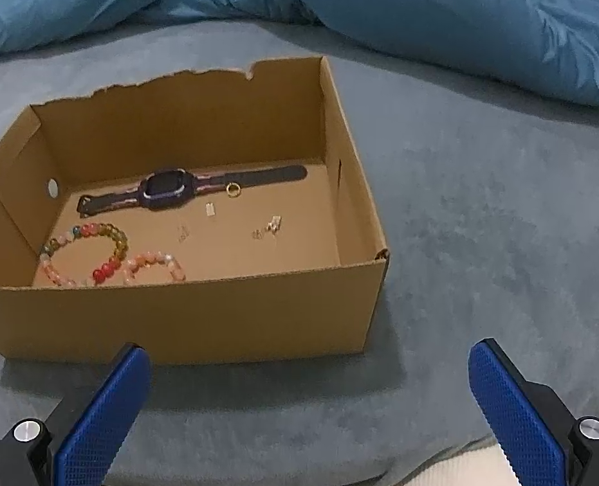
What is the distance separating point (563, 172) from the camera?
1.184 ft

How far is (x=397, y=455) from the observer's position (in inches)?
8.36

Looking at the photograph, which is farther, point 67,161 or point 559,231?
point 67,161

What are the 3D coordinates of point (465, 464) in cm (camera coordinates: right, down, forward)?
(10.8, 14.7, 21.5)

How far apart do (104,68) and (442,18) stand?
54.8 centimetres

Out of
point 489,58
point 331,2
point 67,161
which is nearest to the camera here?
point 67,161

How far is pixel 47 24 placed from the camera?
61.2cm

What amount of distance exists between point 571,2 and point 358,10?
38.2 cm

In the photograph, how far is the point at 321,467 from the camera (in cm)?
21.1

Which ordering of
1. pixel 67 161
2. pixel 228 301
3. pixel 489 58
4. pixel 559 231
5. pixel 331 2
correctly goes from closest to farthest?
pixel 228 301
pixel 559 231
pixel 67 161
pixel 489 58
pixel 331 2

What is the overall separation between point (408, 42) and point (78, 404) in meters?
0.53

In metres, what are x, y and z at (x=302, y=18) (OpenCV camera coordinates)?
(0.002, -0.394, 0.618)

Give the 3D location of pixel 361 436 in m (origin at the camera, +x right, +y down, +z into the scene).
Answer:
(0.037, 0.119, 0.220)

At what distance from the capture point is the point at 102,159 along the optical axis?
14.81 inches

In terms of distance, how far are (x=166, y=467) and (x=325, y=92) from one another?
30.4cm

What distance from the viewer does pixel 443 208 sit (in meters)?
0.34

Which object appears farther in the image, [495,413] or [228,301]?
[228,301]

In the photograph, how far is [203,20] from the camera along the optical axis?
0.67m

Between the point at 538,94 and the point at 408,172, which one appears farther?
the point at 538,94

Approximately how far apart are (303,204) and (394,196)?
83 mm

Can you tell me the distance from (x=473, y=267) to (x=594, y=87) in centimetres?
32.9

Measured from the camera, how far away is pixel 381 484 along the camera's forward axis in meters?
0.23

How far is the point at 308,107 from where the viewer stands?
348 millimetres
